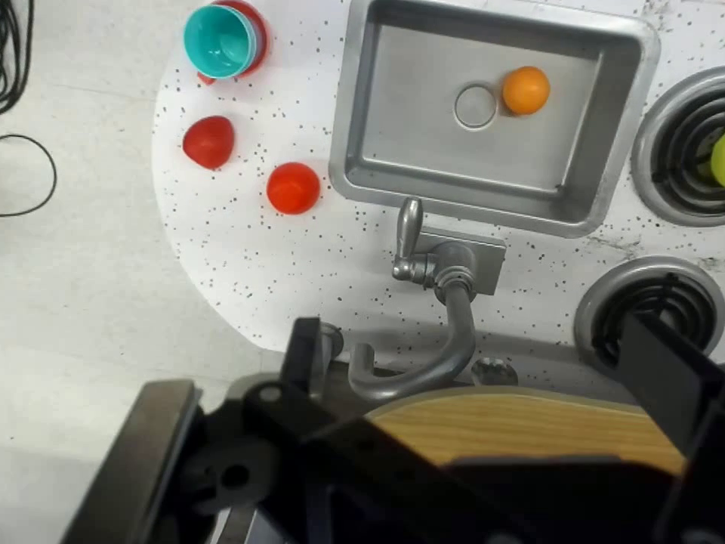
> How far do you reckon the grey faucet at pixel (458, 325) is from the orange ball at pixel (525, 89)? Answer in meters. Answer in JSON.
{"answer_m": 0.232}
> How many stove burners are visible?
Two burners.
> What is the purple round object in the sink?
The round object in the sink is orange, not purple.
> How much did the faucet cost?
The photo can't show what the faucet cost.
